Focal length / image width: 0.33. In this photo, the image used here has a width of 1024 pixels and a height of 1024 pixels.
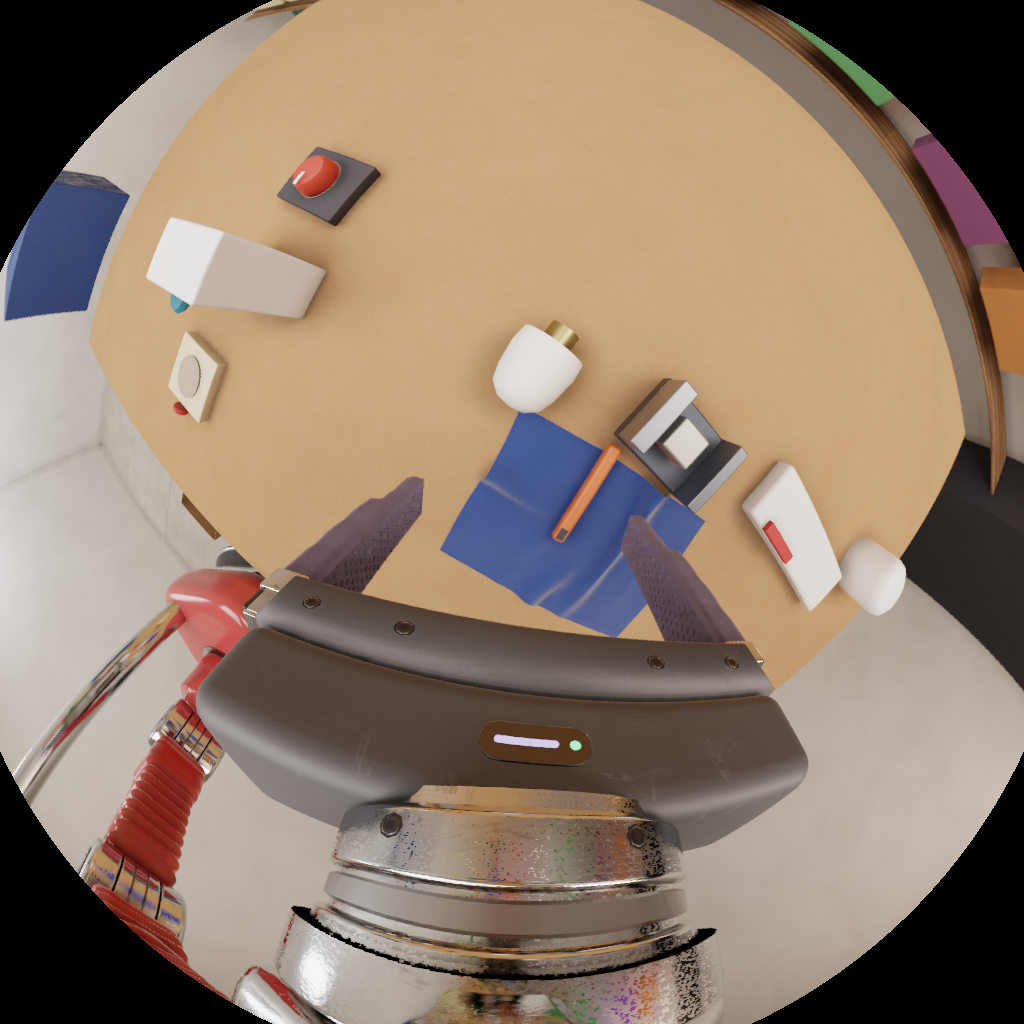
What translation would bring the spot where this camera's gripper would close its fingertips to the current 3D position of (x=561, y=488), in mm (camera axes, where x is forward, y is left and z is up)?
(181, -49, 28)

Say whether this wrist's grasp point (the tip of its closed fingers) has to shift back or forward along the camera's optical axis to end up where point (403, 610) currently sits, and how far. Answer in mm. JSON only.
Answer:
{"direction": "back", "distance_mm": 133}

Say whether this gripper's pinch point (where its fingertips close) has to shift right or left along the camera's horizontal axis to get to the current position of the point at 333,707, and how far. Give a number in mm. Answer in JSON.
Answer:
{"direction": "left", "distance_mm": 38}

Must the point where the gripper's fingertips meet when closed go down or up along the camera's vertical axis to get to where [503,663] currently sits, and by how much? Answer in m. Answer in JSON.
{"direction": "down", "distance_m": 0.030}

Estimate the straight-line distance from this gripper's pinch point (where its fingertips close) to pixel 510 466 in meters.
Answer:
0.182

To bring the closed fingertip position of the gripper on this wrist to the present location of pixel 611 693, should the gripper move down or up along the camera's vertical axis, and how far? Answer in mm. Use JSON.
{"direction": "down", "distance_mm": 36}

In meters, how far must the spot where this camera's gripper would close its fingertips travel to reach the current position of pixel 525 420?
0.185

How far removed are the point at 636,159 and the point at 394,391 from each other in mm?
421

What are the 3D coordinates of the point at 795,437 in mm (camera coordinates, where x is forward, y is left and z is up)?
(342, -385, 101)

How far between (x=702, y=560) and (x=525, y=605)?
0.254m

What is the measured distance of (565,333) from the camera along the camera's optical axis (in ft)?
0.921

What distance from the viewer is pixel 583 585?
42.9 cm

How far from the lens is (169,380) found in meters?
0.347

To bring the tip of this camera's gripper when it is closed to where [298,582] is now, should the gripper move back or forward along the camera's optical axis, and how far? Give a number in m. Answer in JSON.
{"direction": "back", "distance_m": 0.134}

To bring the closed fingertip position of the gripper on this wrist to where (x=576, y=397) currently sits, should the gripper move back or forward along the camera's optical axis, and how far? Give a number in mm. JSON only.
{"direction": "forward", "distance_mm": 143}

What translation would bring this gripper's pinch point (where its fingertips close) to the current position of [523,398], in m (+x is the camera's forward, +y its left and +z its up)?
(0.085, -0.002, 0.103)

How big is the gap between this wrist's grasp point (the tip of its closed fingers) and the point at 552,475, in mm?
185

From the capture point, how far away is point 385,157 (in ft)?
0.779

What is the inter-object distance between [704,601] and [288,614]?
13.9 cm

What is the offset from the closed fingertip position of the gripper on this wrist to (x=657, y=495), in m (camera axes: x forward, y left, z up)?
(0.153, -0.156, 0.020)
